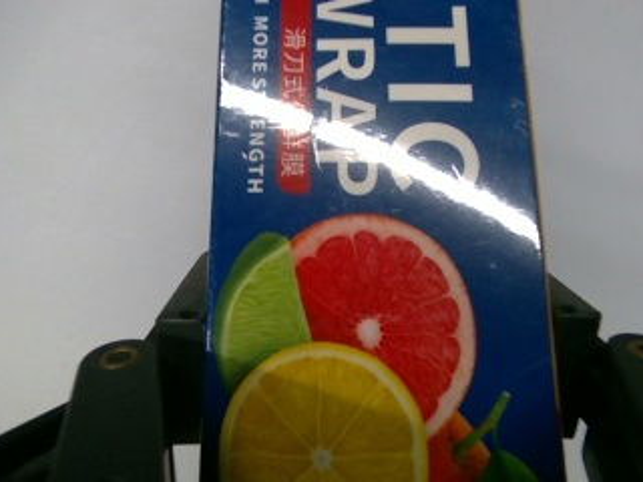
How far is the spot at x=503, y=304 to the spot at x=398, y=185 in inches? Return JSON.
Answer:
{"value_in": 1.0}
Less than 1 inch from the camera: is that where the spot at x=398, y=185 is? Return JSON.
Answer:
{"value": false}
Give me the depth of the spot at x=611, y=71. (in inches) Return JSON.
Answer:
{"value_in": 9.0}
